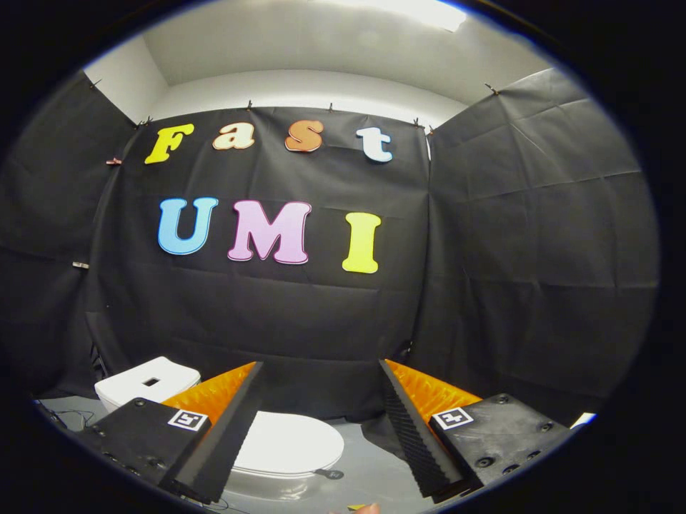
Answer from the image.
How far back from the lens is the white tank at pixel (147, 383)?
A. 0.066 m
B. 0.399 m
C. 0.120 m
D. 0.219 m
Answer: B.
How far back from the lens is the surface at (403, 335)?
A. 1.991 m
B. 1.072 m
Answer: B.
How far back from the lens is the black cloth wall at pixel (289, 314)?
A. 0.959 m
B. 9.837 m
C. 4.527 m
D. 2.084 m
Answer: A.
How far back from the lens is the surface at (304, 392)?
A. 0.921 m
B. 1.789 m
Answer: A.
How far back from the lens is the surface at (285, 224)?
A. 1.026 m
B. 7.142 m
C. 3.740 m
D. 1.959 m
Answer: A.
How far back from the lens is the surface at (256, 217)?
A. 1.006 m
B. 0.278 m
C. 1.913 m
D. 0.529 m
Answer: A.
